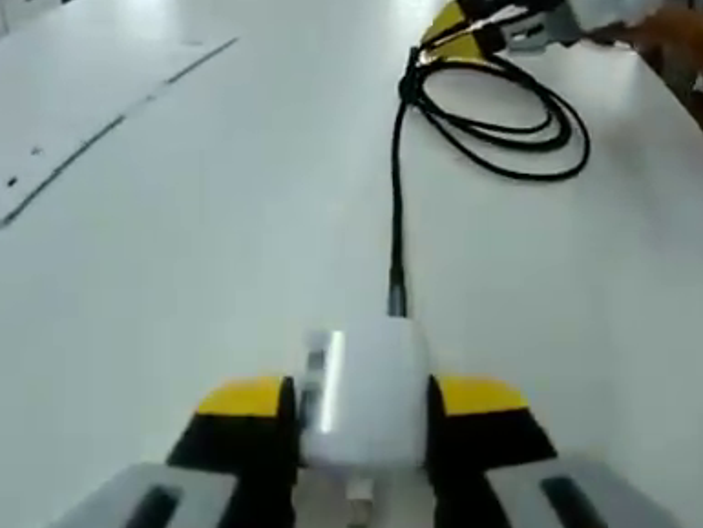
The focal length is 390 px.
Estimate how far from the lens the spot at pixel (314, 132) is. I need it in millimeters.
235 millimeters
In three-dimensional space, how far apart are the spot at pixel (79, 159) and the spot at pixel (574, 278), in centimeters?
31.0 centimeters
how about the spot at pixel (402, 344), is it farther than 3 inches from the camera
Yes
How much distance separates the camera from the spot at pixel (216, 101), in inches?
10.0 inches
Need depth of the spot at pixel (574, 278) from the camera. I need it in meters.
0.175 meters
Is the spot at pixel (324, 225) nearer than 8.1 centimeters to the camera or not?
No
